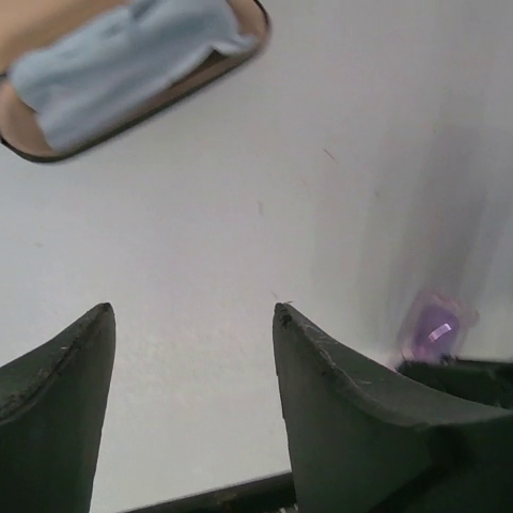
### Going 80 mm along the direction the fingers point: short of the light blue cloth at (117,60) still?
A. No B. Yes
B. Yes

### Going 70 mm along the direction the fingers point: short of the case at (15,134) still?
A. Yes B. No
A. Yes

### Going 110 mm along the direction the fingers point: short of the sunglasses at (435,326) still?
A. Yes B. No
A. Yes

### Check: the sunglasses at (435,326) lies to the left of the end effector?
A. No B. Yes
A. No

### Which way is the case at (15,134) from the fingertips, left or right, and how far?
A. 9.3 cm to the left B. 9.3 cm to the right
A. 9.3 cm to the left

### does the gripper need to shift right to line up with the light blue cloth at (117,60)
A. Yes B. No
B. No

